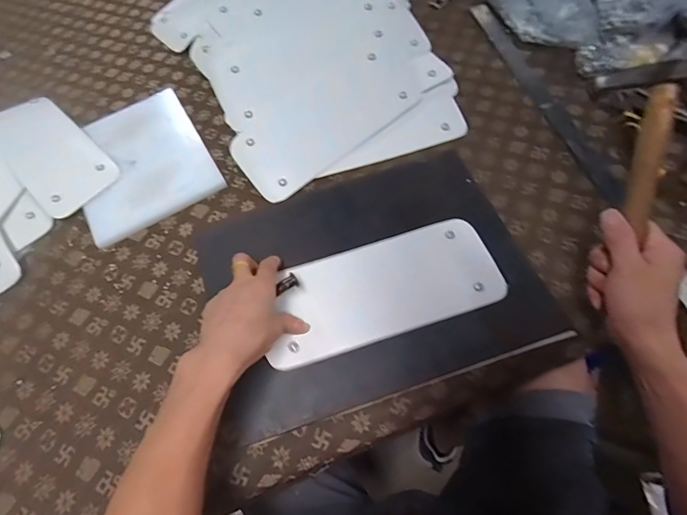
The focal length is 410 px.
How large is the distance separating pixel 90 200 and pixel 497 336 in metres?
0.586

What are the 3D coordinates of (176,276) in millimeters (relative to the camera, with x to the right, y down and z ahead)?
(-227, 26, 538)

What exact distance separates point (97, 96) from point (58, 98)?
0.236 ft

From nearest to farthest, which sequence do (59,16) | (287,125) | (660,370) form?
(660,370)
(287,125)
(59,16)

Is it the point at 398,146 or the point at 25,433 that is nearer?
the point at 25,433

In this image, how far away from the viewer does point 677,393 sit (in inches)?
15.84

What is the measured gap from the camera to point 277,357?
1.577ft

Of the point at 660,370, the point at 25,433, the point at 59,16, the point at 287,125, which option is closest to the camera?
the point at 660,370

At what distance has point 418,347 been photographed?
19.37 inches

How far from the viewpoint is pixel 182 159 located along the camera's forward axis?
0.604 metres

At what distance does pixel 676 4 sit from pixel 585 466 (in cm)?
65.9

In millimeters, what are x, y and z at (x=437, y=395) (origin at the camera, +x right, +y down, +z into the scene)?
(103, 154, 472)

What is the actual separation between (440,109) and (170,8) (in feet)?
1.870

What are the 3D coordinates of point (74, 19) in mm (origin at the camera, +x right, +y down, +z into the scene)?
(-549, -486, 782)

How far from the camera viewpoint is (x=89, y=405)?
0.464 meters

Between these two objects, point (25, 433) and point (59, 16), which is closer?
point (25, 433)

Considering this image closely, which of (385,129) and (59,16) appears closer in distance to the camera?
(385,129)

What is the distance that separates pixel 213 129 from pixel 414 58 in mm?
341

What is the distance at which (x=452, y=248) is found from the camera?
537mm

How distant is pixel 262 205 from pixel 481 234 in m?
0.301

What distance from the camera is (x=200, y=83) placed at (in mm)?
694

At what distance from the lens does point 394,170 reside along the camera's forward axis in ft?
1.913

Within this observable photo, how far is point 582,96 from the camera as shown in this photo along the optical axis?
64.8 cm
